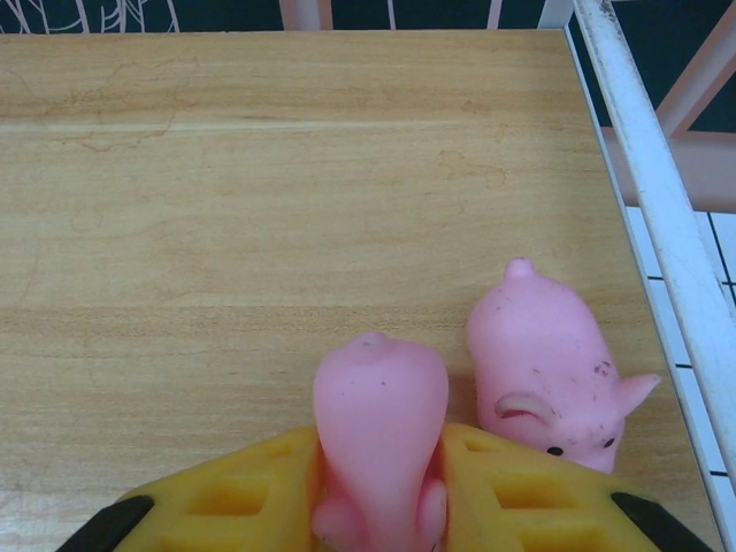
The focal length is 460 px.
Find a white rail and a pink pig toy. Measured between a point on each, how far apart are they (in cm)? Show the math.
White rail: at (656, 196), depth ≈ 11.5 cm
Pink pig toy: at (380, 415), depth ≈ 7.9 cm
Offset across the image ≈ 8.5 cm
Depth offset = 11.5 − 7.9 = 3.6 cm
Total distance = √(offset across the image² + depth offset²) = √(8.5² + 3.6²) = 9.2 cm
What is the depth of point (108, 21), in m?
0.397
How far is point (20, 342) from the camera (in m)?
0.124
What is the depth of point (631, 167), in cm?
12.1
